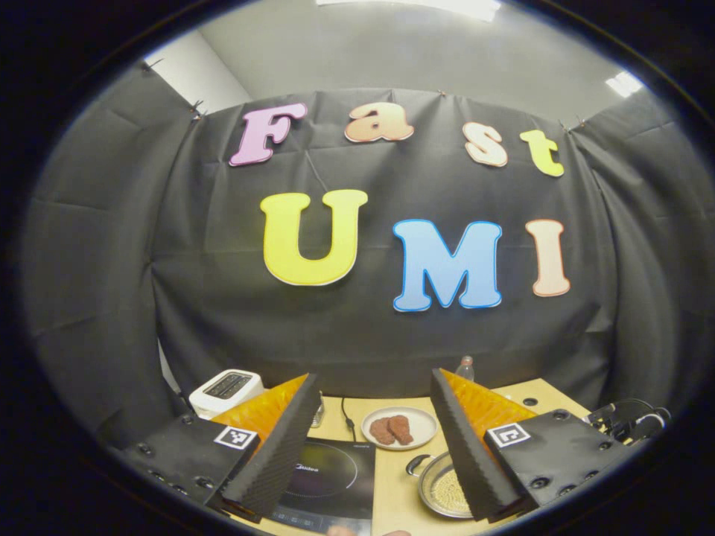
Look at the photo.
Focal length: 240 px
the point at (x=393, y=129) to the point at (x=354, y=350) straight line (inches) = 37.8
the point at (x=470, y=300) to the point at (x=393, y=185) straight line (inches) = 20.0
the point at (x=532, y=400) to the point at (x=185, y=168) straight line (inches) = 68.9
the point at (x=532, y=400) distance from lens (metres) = 0.511
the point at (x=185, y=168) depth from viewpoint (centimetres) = 79.3
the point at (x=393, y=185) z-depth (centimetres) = 76.0
